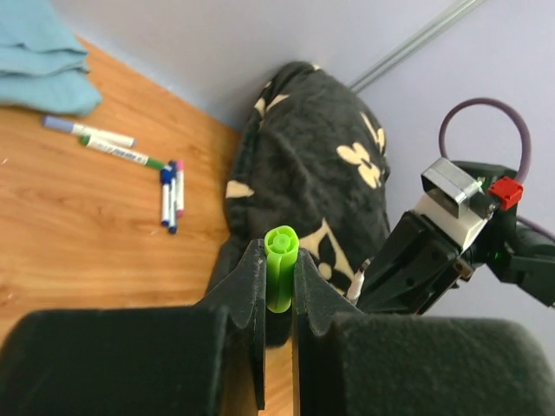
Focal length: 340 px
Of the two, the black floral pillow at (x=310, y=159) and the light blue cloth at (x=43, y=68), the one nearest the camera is the light blue cloth.
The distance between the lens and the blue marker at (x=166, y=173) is 49.5 cm.
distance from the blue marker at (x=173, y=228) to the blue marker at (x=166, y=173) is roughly 9.7 cm
